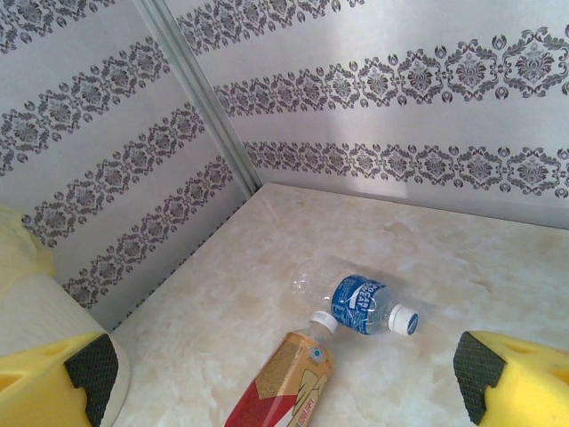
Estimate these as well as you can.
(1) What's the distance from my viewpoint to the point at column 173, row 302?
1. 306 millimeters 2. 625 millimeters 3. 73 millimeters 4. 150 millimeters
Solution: 2
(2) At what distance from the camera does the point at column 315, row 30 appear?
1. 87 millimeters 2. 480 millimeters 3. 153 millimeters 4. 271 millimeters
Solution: 2
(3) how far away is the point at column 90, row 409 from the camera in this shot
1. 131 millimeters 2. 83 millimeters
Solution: 2
